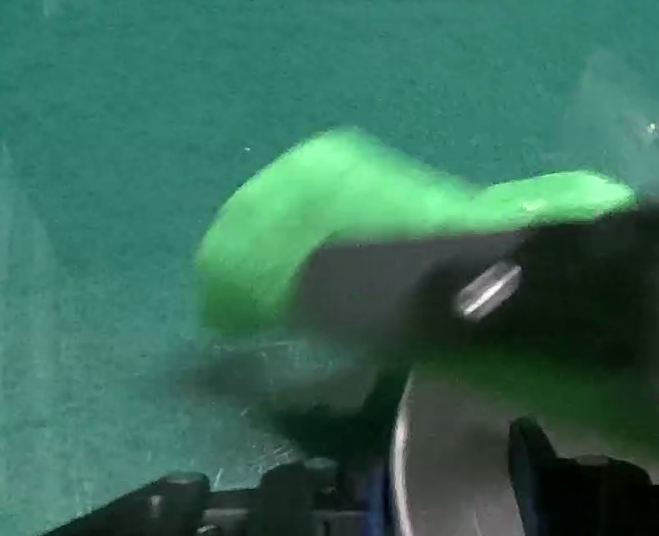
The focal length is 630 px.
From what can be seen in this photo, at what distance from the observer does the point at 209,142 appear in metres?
0.22

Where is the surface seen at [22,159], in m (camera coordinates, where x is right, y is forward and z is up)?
(-0.117, 0.210, 0.040)

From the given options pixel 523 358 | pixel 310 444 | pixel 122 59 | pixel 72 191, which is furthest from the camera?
pixel 122 59

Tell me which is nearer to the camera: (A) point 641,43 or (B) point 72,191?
(B) point 72,191

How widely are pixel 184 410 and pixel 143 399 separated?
13 mm

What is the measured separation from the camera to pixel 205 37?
0.799 ft

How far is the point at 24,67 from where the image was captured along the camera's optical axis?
233 mm

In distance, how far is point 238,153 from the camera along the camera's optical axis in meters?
0.21

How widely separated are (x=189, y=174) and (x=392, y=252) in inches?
5.33

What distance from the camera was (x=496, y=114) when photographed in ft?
0.76

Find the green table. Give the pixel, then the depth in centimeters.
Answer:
(198,61), 23.6 centimeters

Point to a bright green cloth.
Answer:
(315, 228)

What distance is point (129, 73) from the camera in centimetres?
23.2

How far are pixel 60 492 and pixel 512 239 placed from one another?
0.471 feet

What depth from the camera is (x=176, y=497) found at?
9.1 centimetres

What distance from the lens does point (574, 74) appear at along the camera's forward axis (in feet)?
0.82

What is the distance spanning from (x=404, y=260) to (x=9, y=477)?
0.14 m

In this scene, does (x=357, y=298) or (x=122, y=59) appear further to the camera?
(x=122, y=59)

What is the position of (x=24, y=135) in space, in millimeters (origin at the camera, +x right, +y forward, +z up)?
(-119, 215, 50)
